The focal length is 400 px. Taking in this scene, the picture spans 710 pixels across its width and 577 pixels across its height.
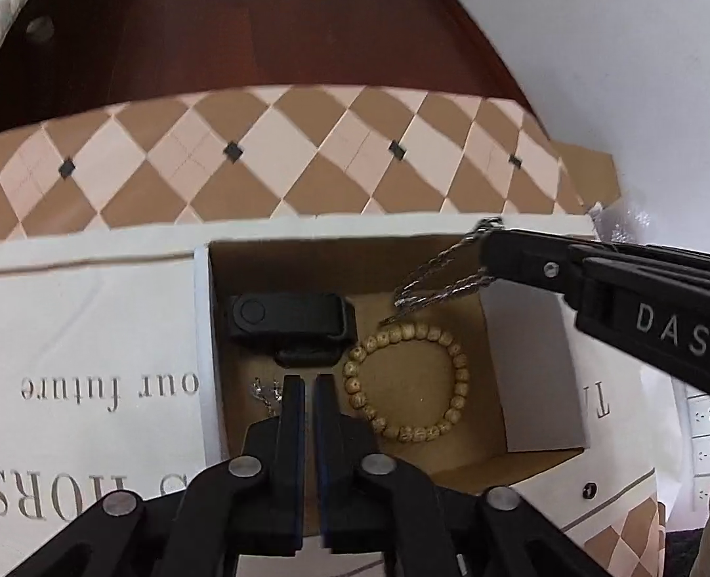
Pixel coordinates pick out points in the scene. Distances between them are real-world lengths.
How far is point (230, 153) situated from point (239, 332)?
14.3 centimetres

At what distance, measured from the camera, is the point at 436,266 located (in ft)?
0.723

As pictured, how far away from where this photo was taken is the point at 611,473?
253 millimetres

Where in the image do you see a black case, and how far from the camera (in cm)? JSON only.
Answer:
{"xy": [287, 320], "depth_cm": 17.1}

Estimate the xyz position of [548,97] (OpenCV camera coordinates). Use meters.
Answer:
(0.543, -0.508, 0.920)

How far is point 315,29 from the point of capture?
3.234ft

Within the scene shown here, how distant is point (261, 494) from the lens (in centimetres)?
7.4

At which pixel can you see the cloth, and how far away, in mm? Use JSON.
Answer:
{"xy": [50, 360], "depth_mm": 176}

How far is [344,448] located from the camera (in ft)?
0.294

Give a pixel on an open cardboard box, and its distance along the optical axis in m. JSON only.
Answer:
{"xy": [535, 365], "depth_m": 0.213}

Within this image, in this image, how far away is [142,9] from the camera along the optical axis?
863 mm

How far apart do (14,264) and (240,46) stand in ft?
3.078

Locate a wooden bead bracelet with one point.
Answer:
[405,365]

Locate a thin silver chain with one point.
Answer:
(258,389)

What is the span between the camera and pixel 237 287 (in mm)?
186

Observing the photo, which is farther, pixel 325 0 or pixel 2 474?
pixel 325 0

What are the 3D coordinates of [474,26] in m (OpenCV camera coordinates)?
(0.434, -0.870, 1.110)

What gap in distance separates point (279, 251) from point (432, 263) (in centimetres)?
8.8

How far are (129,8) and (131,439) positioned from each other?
127.4 cm

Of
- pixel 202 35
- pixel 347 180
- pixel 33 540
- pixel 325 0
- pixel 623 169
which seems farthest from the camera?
pixel 325 0

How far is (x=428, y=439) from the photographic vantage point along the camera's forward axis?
21.8 cm

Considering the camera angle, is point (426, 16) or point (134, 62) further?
point (426, 16)
